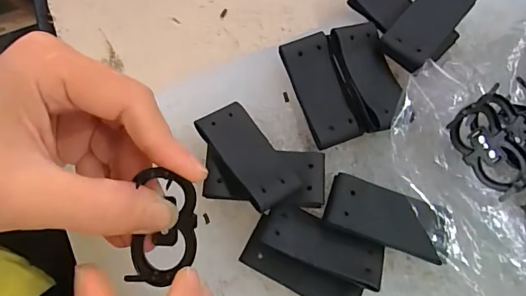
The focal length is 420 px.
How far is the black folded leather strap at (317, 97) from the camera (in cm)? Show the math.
Endpoints: (300, 38), (343, 142)
Actual size ≈ 6.1 cm
Size in the image = √((343 − 300)² + (142 − 38)²) = 113 px
Distance from the camera = focal length × actual size / size in the image = 420 × 6.1 / 113 = 22.7 cm
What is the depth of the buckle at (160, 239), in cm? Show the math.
Endpoints: (167, 169), (156, 287)
Actual size ≈ 4.8 cm
Size in the image = √((167 − 156)² + (287 − 169)²) = 119 px
Distance from the camera = focal length × actual size / size in the image = 420 × 4.8 / 119 = 16.9 cm
